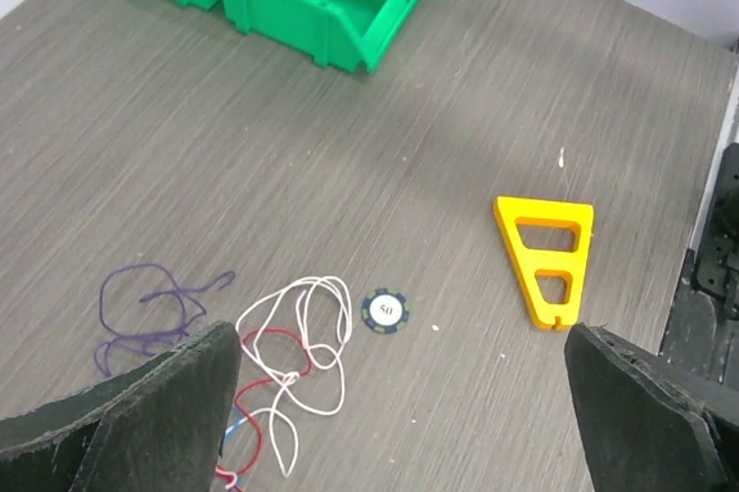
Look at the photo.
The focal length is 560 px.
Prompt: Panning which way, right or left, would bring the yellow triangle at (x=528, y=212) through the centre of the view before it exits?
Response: right

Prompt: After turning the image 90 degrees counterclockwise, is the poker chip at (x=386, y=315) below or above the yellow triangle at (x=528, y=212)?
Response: below

